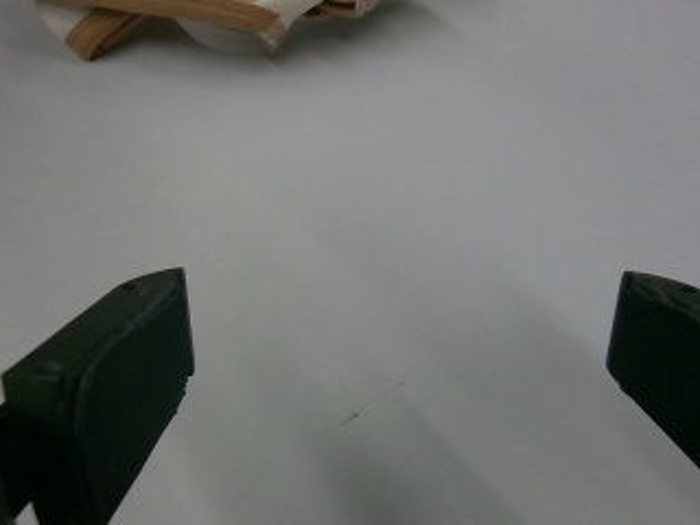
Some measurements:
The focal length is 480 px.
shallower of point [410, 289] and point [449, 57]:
Point [410, 289]
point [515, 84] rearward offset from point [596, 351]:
2.8 in
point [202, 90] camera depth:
9.0 in
